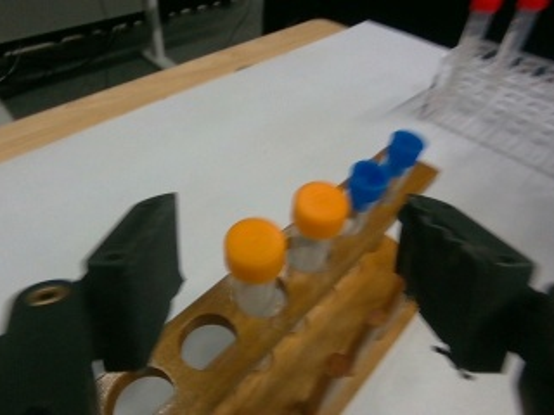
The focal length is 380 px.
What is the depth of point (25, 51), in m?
1.814
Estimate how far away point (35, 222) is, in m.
0.291
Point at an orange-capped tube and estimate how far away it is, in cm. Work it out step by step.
Pixel: (255, 244)
Endpoints: (227, 267), (283, 267)
Apparent span = 283 - 227 = 56 px
Real span ~ 1.8 cm
Distance = focal length * real span / apparent span = 380 * 1.8 / 56 = 12.2 cm
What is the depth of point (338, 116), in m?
0.416
